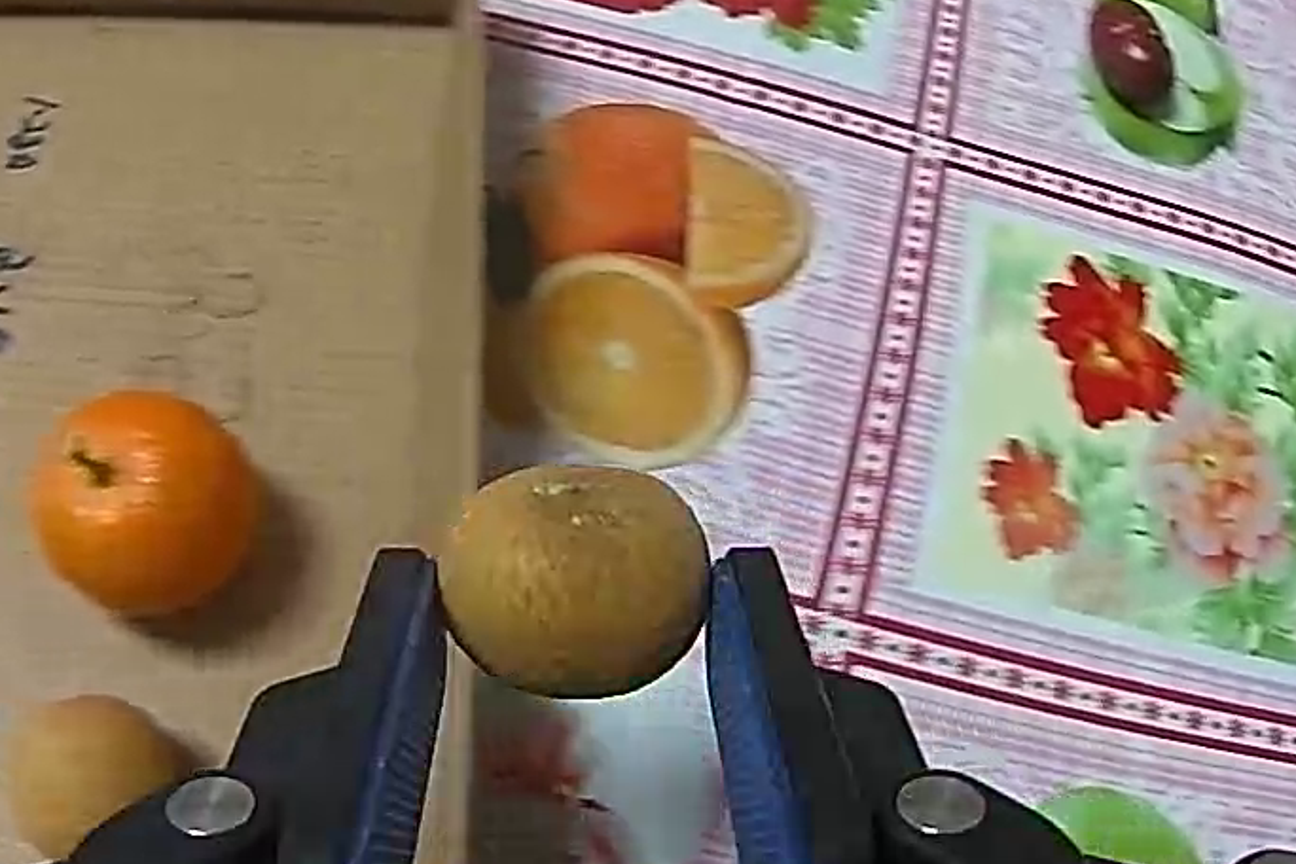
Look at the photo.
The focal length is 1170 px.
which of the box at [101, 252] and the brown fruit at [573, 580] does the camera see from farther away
the box

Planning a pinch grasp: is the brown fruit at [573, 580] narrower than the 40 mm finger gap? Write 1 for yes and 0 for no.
1

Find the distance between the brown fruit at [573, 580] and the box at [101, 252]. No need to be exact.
around 0.15 m

